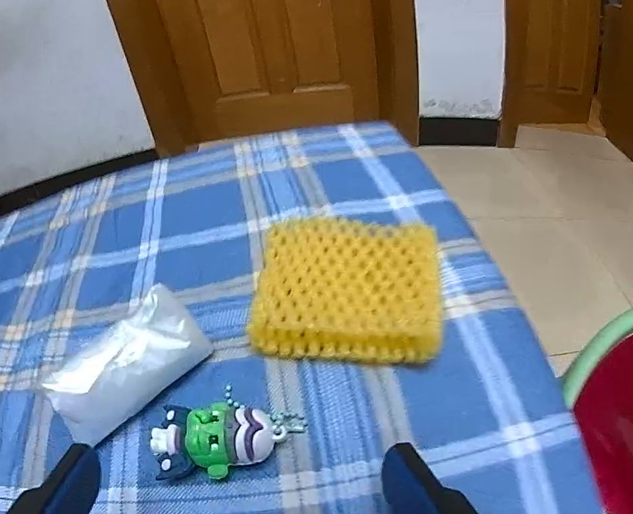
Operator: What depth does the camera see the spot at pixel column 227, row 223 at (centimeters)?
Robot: roughly 24.0 centimeters
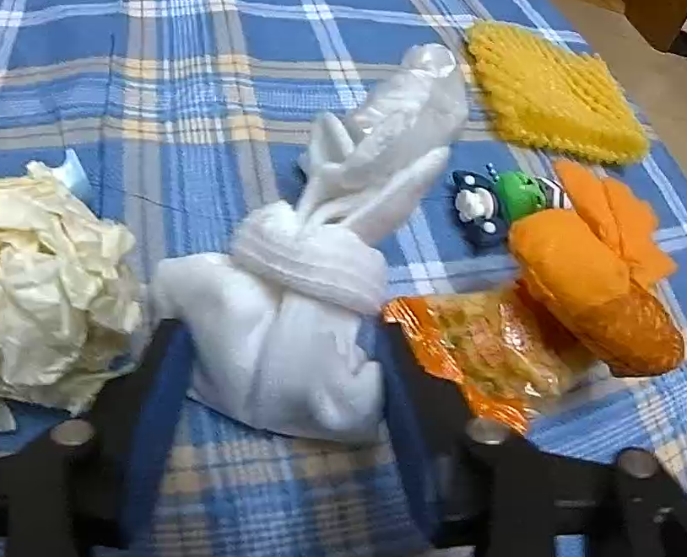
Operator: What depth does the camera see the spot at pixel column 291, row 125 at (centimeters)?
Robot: roughly 18.2 centimeters
